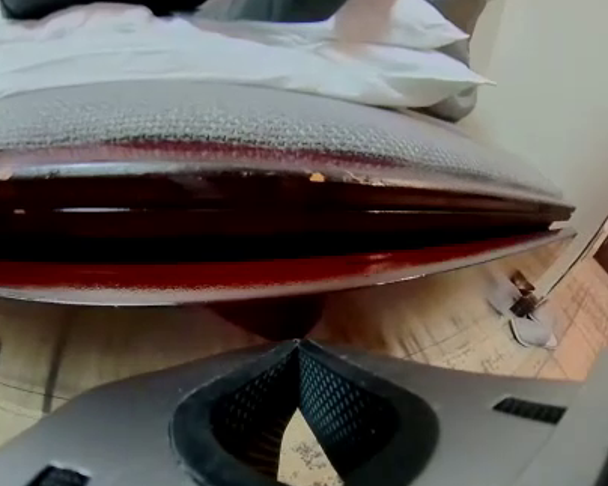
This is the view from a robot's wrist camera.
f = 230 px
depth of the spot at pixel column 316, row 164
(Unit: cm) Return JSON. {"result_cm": 8.6}
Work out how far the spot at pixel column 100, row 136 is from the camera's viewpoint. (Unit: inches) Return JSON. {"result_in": 2.5}
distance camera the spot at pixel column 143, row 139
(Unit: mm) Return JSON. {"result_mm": 68}
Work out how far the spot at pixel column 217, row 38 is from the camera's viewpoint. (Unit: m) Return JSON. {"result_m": 0.142}
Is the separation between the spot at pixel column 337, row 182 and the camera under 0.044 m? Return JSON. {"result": false}
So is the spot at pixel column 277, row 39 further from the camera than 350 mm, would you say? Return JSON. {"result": false}
